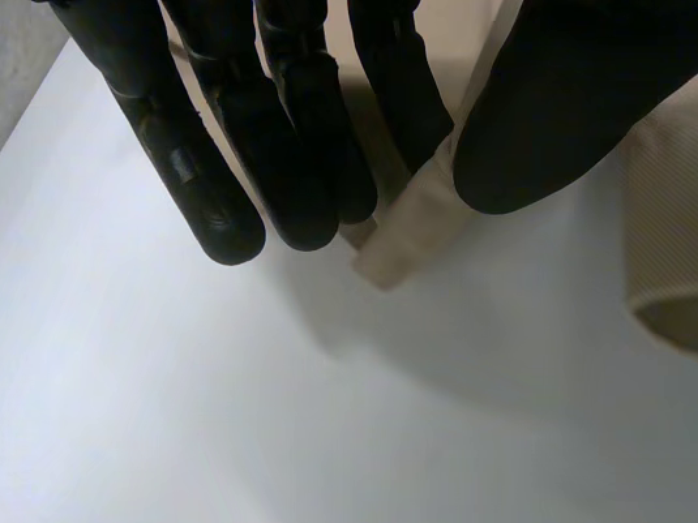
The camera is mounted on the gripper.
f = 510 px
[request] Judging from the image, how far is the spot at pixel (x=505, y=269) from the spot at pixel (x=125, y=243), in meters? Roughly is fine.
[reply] 0.20 m
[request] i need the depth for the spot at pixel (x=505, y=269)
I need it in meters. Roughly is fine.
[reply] 0.13 m
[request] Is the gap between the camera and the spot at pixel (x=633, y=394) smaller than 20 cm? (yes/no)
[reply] yes
